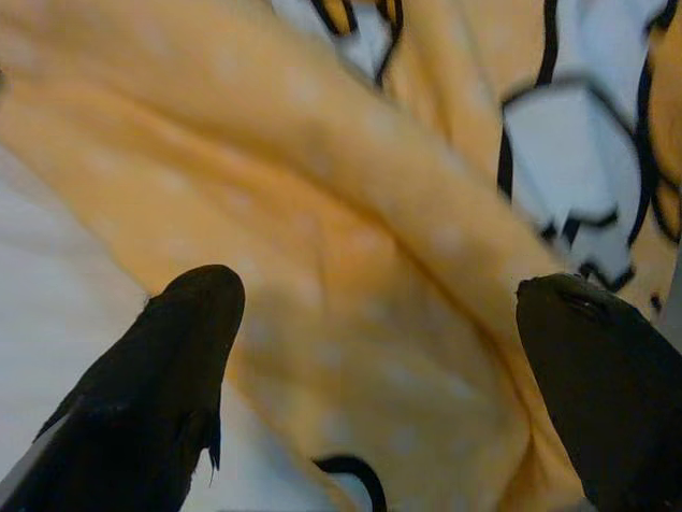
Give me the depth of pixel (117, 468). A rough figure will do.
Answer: 6cm
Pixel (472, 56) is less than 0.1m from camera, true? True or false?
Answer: false
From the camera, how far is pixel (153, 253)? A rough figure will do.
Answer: 16cm
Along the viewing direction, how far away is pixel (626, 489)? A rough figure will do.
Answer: 7cm
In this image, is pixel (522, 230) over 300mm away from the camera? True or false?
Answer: false
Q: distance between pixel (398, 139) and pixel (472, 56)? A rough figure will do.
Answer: 7cm
